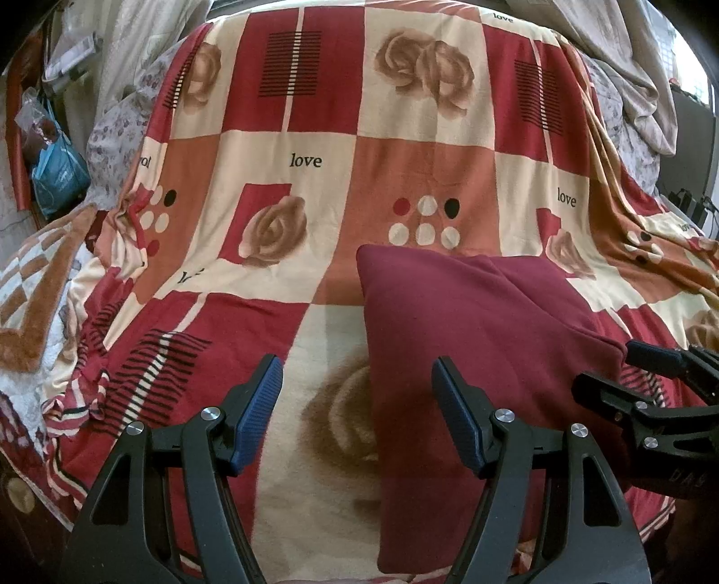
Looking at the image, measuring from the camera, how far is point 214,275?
33.3 centimetres

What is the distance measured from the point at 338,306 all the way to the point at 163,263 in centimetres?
31.6

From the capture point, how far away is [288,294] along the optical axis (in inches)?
11.99

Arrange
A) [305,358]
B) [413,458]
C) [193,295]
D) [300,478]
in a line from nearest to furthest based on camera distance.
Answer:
[413,458], [300,478], [305,358], [193,295]

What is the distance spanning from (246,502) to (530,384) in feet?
0.611

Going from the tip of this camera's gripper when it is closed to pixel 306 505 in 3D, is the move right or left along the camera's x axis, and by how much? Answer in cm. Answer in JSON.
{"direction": "left", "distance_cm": 3.0}

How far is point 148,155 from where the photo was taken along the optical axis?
372 millimetres

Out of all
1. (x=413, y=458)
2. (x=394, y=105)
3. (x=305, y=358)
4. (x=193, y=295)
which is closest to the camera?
(x=413, y=458)

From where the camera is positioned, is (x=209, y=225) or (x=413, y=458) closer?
(x=413, y=458)

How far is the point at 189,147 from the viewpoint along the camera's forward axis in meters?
0.400

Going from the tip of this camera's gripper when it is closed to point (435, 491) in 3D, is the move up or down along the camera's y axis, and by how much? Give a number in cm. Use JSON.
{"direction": "down", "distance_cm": 4.5}

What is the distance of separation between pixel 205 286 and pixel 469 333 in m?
0.302

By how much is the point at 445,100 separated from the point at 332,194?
0.265 metres

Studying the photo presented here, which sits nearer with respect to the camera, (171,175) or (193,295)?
(193,295)

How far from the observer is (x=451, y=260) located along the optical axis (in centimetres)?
22.0

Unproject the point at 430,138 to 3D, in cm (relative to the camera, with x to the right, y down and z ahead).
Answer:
(12.2, -25.9, 39.6)

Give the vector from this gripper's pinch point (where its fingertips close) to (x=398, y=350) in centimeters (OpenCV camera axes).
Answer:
(2.4, -0.4, 2.3)

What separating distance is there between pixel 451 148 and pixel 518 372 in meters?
0.396

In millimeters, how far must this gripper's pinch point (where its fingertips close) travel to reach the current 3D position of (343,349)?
100

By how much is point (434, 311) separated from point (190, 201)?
17.56 inches

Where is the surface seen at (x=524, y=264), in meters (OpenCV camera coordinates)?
(0.153, -0.028, 0.220)

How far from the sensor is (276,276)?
340 mm

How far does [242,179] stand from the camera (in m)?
0.410

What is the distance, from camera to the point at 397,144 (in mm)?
399

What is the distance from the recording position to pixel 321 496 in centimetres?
14.0

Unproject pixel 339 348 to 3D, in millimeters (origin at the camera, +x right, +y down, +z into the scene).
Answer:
(-14, 45, 231)

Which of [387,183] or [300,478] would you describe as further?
[387,183]
